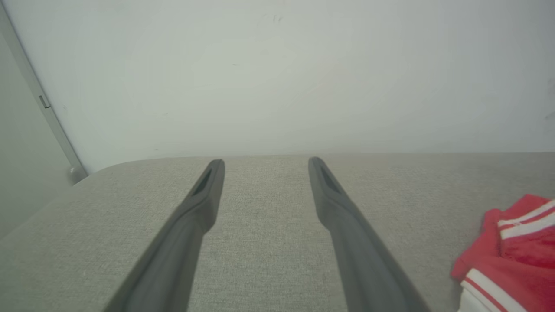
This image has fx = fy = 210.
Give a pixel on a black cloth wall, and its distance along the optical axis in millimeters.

I don't see the black cloth wall anywhere in the frame.

Locate the plain pale wall with one point.

(277, 73)

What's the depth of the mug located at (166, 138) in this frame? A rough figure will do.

I can't tell, because I don't see any mug.

